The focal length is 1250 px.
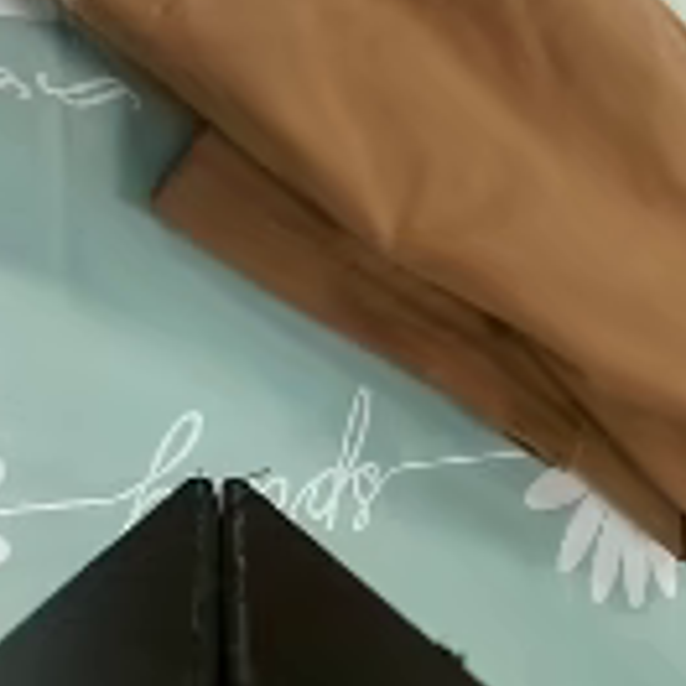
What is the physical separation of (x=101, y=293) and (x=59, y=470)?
0.163 feet

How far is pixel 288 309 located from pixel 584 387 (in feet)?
0.352

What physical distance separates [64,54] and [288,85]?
0.203 feet

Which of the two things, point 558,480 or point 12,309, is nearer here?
point 12,309

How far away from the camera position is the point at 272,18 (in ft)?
1.088

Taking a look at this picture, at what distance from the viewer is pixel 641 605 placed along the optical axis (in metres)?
0.472

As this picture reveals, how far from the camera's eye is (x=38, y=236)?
1.079 ft

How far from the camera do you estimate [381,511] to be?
39.8 cm

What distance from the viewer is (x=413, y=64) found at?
1.183ft

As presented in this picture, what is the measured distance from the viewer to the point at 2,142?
0.323 m

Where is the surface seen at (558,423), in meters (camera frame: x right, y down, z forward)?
(0.073, 0.027, 0.433)

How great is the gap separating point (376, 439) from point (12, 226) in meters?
0.137

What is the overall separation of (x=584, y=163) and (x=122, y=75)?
0.148 meters

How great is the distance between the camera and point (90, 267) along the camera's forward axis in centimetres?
33.8

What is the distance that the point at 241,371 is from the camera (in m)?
0.367

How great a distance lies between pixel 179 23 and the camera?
1.043 feet

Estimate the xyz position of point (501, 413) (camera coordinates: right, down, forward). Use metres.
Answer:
(0.052, 0.023, 0.422)

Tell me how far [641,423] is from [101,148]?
8.17 inches

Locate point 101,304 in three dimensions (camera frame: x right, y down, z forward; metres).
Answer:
(-0.066, -0.011, 0.340)
